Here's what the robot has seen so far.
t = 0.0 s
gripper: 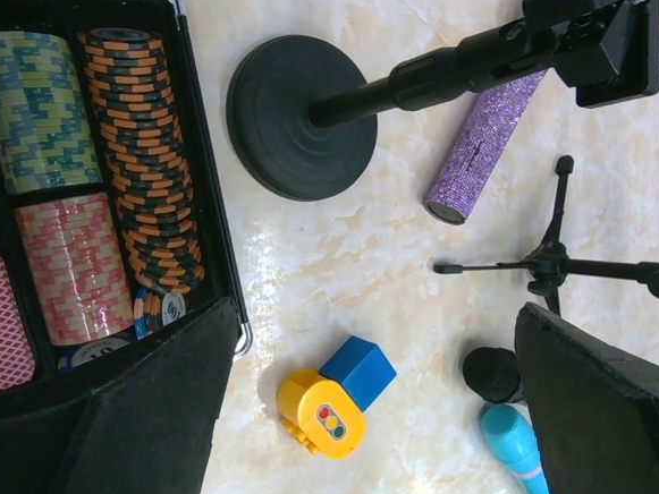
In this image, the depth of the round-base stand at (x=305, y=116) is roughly 13in.
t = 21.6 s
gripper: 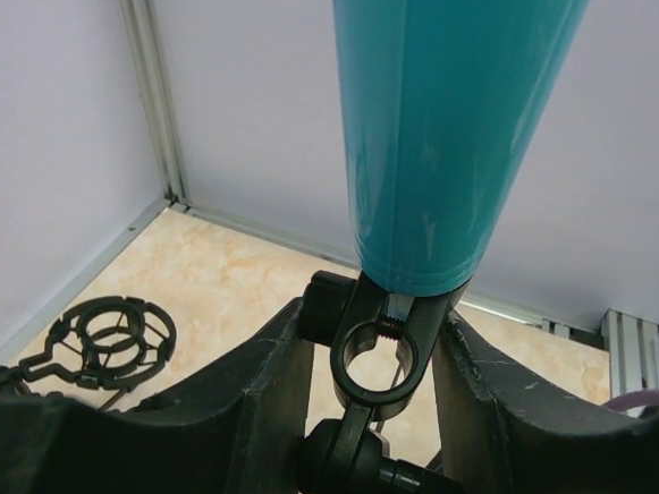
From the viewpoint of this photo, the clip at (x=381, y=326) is 4in away.
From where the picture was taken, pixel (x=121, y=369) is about 17in away.
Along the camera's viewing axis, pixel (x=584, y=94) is 21in out.
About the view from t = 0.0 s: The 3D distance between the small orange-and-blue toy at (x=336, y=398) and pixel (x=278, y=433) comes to 2in.
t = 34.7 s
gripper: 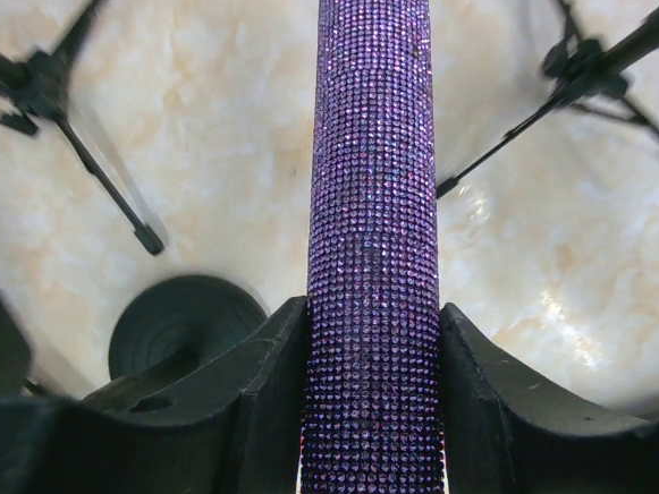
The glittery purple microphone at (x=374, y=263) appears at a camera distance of 5in.
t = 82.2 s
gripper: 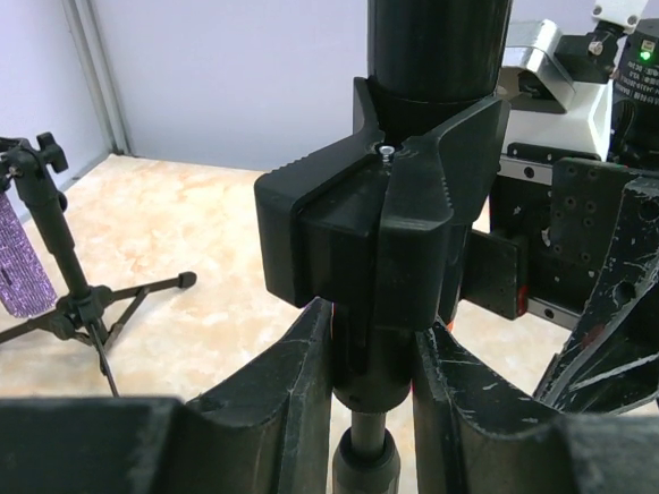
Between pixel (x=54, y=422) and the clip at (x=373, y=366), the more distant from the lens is the clip at (x=373, y=366).
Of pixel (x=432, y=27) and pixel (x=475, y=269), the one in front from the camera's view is pixel (x=432, y=27).
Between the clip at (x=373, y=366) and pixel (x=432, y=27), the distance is 3in.
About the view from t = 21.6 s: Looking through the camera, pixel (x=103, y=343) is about 18in away.
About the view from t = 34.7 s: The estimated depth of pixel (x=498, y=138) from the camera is 14in.
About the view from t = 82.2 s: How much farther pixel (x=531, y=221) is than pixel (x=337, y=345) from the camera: 5in.
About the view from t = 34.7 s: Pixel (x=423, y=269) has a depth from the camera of 5in.
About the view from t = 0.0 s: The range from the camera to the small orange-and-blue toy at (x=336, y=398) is 13in.
